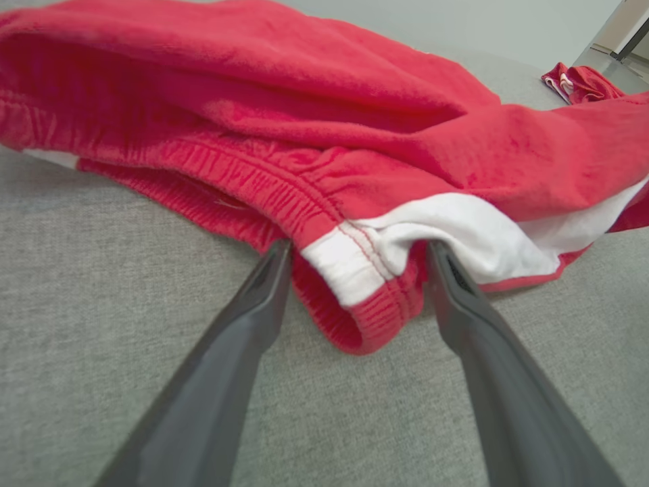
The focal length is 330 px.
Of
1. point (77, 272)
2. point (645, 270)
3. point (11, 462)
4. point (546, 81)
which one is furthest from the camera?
point (546, 81)

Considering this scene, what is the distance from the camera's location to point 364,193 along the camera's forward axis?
10.4 centimetres

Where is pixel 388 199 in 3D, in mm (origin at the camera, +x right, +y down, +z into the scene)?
(20, -14, 103)

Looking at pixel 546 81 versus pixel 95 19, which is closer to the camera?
pixel 95 19

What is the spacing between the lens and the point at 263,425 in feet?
0.352

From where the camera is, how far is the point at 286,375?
11.6 centimetres

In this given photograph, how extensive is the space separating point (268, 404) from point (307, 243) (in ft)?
0.183

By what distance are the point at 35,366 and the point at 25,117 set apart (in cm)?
8.0

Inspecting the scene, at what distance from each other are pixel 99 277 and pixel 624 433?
0.244 metres

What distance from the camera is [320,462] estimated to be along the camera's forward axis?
0.107 meters

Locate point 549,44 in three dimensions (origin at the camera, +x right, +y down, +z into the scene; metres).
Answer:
(0.616, -0.548, 0.829)

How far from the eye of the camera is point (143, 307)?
0.114m

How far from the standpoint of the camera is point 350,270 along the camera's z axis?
9.5 centimetres

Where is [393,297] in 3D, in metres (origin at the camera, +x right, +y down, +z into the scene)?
(0.021, 0.016, 0.098)

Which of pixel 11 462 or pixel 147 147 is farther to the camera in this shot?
pixel 147 147

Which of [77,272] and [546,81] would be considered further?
[546,81]

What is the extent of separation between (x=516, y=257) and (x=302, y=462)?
10.3 cm

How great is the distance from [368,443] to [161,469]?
81 millimetres

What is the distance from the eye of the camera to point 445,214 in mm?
100

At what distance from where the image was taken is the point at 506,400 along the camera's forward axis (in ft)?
0.198

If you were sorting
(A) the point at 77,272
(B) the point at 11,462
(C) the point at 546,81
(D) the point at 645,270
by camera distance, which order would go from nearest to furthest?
(B) the point at 11,462, (A) the point at 77,272, (D) the point at 645,270, (C) the point at 546,81

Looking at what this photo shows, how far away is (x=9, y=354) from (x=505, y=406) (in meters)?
0.131

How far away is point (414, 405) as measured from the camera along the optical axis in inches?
4.90
